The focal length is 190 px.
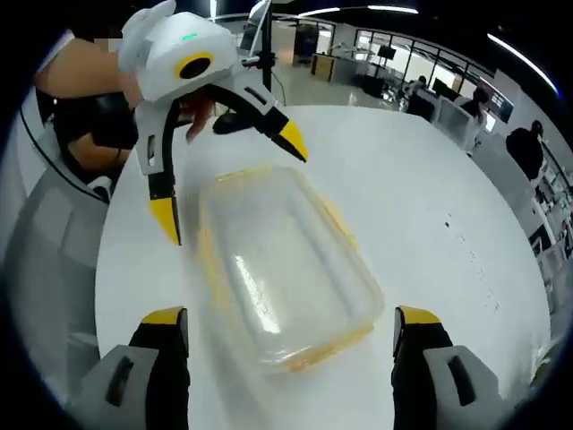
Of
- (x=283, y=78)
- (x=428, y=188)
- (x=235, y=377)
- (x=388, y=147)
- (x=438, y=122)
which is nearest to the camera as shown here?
(x=235, y=377)

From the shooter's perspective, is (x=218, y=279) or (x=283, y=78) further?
(x=283, y=78)

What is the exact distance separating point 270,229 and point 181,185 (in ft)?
0.585

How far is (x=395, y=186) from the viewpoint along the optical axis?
1.016 feet

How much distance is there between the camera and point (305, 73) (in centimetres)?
394.2

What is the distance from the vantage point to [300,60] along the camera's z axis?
12.814 feet

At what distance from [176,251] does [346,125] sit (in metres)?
0.481

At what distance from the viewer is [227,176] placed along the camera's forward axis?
29.5 centimetres

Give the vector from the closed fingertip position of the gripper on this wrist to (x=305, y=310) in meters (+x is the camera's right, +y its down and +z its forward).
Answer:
(0.006, 0.038, 0.054)

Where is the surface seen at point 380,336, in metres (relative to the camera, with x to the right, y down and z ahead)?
(0.101, 0.127, 0.162)

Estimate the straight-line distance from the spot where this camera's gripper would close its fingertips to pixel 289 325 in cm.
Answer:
6.7

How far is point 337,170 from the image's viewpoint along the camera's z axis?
0.319 meters

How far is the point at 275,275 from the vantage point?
203 mm

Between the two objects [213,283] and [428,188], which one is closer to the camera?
[213,283]

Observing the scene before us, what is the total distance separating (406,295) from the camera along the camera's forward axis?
191 millimetres

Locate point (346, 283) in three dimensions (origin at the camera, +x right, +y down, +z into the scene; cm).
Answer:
(6.5, 7.2, 20.1)

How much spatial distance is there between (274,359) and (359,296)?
0.114 meters

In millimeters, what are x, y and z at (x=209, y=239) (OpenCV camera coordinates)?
(-101, 24, 223)

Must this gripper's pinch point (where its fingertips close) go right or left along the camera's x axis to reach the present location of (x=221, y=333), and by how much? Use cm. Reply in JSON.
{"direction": "left", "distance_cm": 8.0}

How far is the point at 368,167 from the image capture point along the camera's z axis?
0.335m

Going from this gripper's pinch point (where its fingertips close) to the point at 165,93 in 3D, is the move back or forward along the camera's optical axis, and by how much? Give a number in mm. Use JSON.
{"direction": "back", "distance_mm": 33}

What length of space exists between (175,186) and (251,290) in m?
0.219

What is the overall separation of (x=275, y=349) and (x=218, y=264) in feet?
0.372

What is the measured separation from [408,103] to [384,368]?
4.366 metres

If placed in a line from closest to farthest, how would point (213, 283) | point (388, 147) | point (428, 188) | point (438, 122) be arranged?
1. point (213, 283)
2. point (428, 188)
3. point (388, 147)
4. point (438, 122)

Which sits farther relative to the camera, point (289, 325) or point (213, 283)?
point (213, 283)

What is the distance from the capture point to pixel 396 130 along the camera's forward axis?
0.489 m
